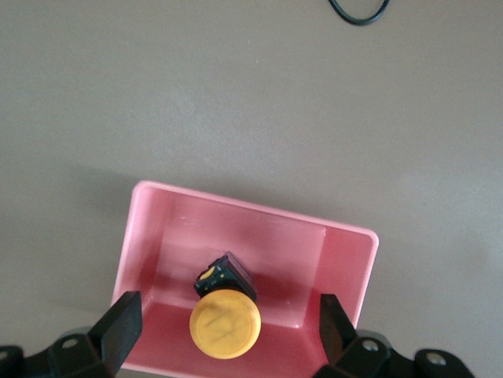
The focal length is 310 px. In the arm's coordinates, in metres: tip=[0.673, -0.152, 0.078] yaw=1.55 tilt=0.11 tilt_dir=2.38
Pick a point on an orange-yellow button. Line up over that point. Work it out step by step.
Orange-yellow button: pixel (225, 323)
Going straight down, the gripper lands at: (233, 299)
Gap right in the image ≈ -0.005 m
Gap up in the image ≈ -0.012 m
Image right, in the arm's axes = (cos(yaw), sin(yaw)) = (cos(1.55), sin(1.55)) = (0.021, 1.000)
Image up, in the arm's axes = (-sin(yaw), cos(yaw)) = (-1.000, 0.021)
Move = gap right × image right + gap up × image up = -0.005 × (0.021, 1.000) + (-0.012) × (-1.000, 0.021) = (0.012, -0.005) m
Target = tip + move = (0.673, -0.152) + (0.012, -0.005) = (0.685, -0.157) m
Length of the move = √(0.012² + (-0.005)²) = 0.013 m
Lined up before the move (within 0.02 m)? 0.013 < 0.02, so yes
